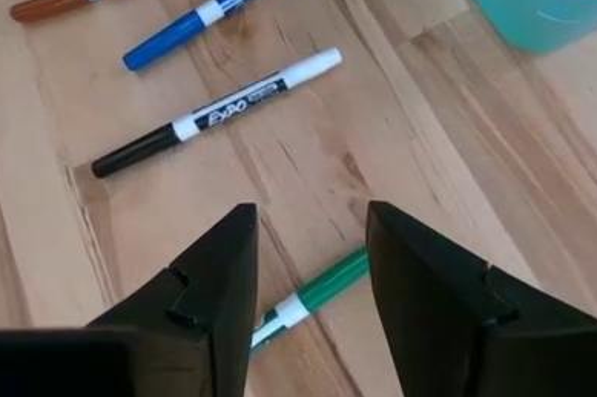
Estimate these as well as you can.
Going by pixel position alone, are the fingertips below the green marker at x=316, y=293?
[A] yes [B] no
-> B
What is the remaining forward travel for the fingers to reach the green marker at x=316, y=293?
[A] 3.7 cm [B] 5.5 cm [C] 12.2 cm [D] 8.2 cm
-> D
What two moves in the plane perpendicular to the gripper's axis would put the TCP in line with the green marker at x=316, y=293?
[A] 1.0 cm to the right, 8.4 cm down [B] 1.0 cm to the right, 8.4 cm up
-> A
